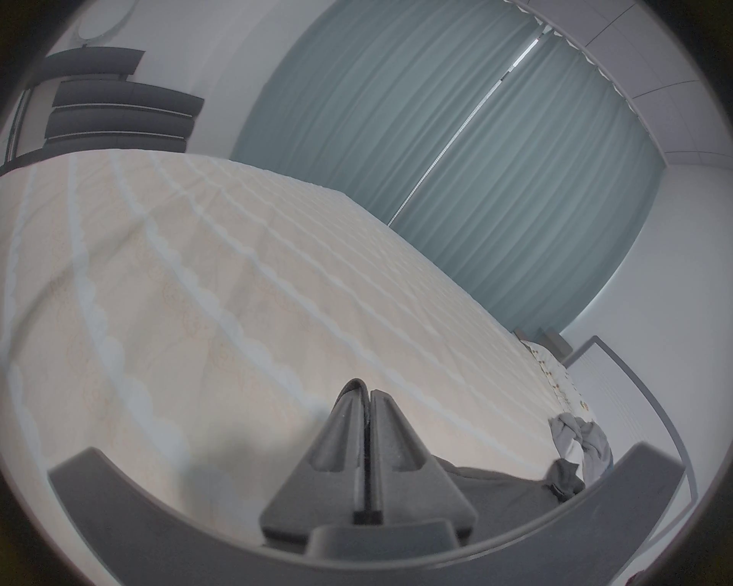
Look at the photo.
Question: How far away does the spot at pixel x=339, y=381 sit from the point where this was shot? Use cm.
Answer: 14.7 centimetres

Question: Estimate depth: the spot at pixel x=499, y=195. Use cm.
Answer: 107.1 centimetres

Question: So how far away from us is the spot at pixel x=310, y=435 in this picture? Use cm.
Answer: 10.3 centimetres

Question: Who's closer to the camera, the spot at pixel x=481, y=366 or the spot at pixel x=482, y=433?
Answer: the spot at pixel x=482, y=433

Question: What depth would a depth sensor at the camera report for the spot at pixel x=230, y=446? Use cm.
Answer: 7.3 centimetres

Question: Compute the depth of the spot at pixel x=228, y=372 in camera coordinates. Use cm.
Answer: 10.1 centimetres

